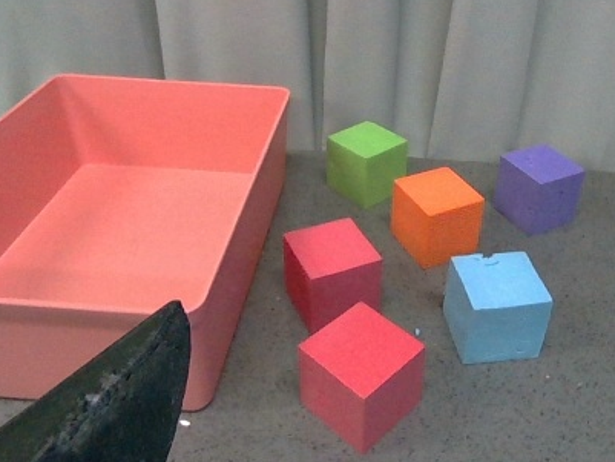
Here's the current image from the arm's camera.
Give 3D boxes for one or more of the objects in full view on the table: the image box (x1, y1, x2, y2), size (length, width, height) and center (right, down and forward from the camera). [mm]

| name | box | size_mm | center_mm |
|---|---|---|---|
| pink cube | [298, 304, 425, 453] | [62, 60, 60] | [36, 102, 409] |
| light blue cube | [443, 252, 554, 364] | [68, 54, 60] | [140, 64, 458] |

